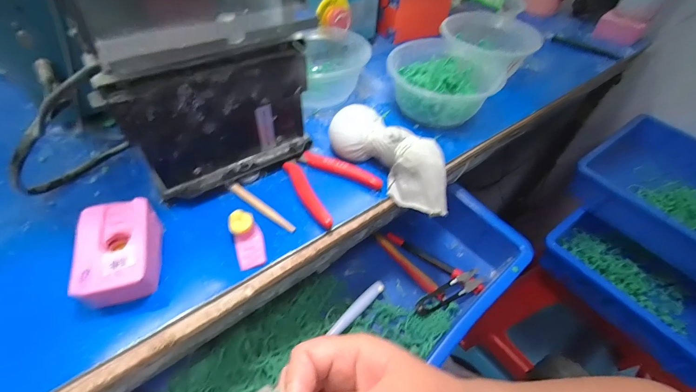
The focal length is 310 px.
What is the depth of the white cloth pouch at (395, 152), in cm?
31.6
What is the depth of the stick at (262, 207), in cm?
29.1
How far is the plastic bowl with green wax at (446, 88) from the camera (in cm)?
38.8
